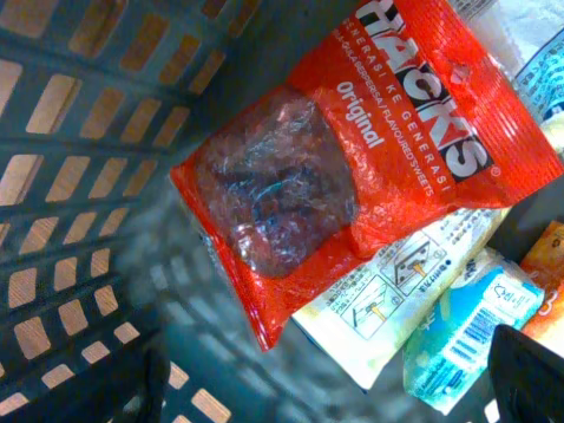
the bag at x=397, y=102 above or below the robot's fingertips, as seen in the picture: above
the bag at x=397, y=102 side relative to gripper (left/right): right
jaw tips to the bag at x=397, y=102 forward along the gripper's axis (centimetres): 9
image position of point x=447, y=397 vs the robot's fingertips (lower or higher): lower
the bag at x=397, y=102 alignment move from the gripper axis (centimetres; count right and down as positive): [3, -4]
